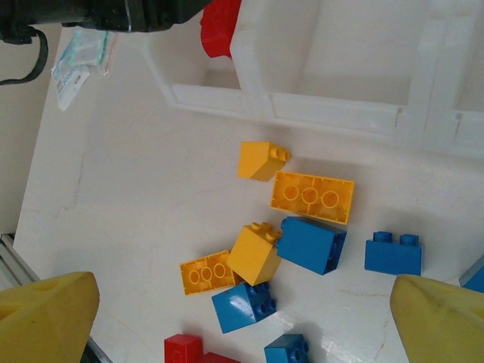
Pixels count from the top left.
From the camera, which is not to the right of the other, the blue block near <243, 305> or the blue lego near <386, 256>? the blue block
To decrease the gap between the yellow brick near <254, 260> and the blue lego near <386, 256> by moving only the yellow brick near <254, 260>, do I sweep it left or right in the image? right
